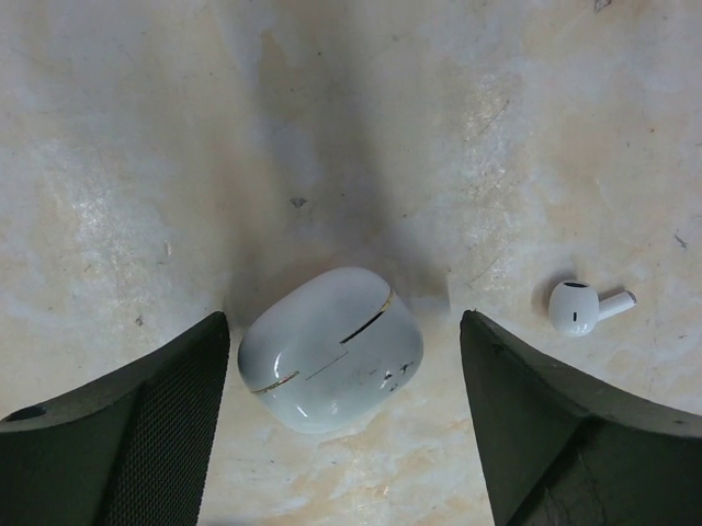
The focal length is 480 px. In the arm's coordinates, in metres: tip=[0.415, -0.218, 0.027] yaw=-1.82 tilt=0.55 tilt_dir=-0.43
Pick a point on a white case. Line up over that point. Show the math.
White case: at (331, 349)
Where the gripper would land: (345, 324)
Offset right in the picture ≈ -0.006 m
Offset up in the picture ≈ 0.003 m
Picture right, in the arm's axes = (cos(yaw), sin(yaw)) = (cos(-1.82), sin(-1.82)) = (-0.247, -0.969)
Picture up, in the arm's axes = (-sin(yaw), cos(yaw)) = (0.969, -0.247)
Move = offset right × picture right + offset up × picture up = -0.006 × (-0.247, -0.969) + 0.003 × (0.969, -0.247) = (0.004, 0.005) m
Goal = tip + move = (0.415, -0.218) + (0.004, 0.005) = (0.419, -0.213) m
Length of the move = √(0.004² + 0.005²) = 0.006 m
Lined up to begin with (within 0.02 m)? 0.006 < 0.02, so yes
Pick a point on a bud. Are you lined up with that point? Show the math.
Bud: at (585, 307)
Where the gripper would land: (345, 324)
Offset right in the picture ≈ 0.077 m
Offset up in the picture ≈ 0.004 m
Picture right, in the arm's axes = (cos(yaw), sin(yaw)) = (cos(-1.82), sin(-1.82)) = (-0.247, -0.969)
Picture up, in the arm's axes = (-sin(yaw), cos(yaw)) = (0.969, -0.247)
Move = offset right × picture right + offset up × picture up = 0.077 × (-0.247, -0.969) + 0.004 × (0.969, -0.247) = (-0.015, -0.076) m
Goal = tip + move = (0.415, -0.218) + (-0.015, -0.076) = (0.400, -0.294) m
Length of the move = √((-0.015)² + (-0.076)²) = 0.077 m
Lined up (within 0.02 m)? 0.077 ≥ 0.02, so no
